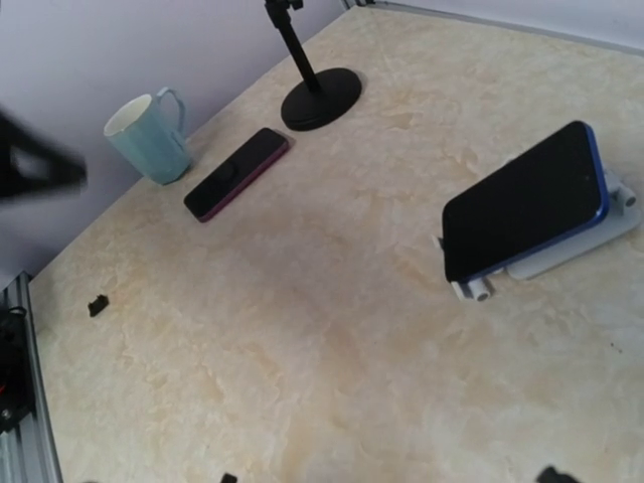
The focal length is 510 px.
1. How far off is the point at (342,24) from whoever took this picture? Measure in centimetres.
Approximately 79.7 centimetres.
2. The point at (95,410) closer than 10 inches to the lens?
no
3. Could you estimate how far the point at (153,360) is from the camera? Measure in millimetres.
Estimated at 493 millimetres.
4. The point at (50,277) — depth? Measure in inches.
28.0 inches from the camera.
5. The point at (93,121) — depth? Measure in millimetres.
Close to 736 millimetres.
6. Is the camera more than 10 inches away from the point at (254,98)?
yes
